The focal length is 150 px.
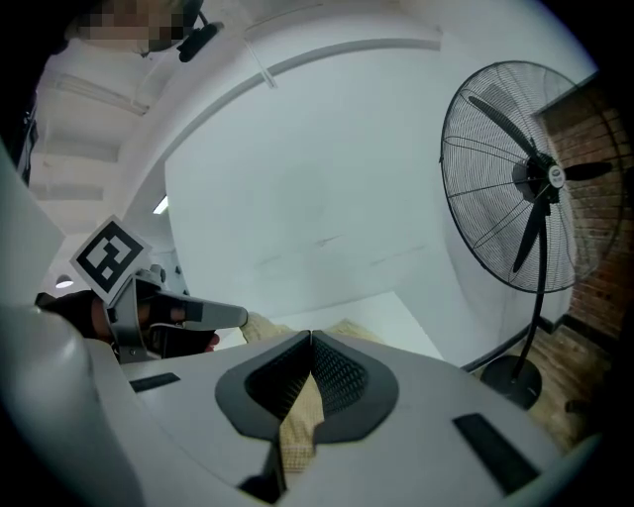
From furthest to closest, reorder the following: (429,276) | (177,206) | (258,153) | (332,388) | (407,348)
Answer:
(177,206) > (258,153) > (429,276) > (407,348) > (332,388)

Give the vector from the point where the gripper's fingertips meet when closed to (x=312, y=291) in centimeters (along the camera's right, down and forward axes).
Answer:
(-0.2, 10.7, 55.6)

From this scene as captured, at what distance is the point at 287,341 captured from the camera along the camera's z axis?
0.092 m

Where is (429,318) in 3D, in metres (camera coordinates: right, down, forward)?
(0.522, 0.284, 0.556)

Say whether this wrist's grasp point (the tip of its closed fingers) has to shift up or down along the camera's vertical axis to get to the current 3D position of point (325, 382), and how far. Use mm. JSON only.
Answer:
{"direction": "down", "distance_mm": 25}

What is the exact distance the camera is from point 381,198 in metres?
0.550

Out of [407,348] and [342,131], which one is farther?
[342,131]

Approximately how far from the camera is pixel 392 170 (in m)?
0.523

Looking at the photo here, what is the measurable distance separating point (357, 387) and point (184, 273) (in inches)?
48.97

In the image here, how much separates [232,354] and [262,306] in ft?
2.433

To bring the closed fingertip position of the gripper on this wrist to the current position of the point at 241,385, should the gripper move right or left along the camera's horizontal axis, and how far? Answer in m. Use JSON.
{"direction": "left", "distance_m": 0.020}

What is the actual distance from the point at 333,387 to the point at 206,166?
43.91 inches

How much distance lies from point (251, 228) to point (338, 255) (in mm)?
436

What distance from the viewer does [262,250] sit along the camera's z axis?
0.693 metres

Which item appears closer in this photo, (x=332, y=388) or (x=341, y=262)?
(x=332, y=388)

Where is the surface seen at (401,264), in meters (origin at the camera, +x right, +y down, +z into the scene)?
(0.357, 0.036, 0.564)

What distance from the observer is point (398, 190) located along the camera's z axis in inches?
20.86

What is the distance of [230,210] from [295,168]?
0.399 meters

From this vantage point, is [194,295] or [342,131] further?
[194,295]

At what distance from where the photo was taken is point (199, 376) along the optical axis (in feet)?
0.140

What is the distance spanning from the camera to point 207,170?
717 mm

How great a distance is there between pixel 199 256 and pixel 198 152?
696 millimetres

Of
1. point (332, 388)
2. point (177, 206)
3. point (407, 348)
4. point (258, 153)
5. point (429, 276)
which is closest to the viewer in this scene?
point (332, 388)

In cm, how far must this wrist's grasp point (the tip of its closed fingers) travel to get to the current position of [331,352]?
3.6

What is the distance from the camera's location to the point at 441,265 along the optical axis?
52.3 cm

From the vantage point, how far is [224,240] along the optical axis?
739 mm

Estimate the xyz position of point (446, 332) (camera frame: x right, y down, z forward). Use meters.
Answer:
(0.638, 0.369, 0.540)
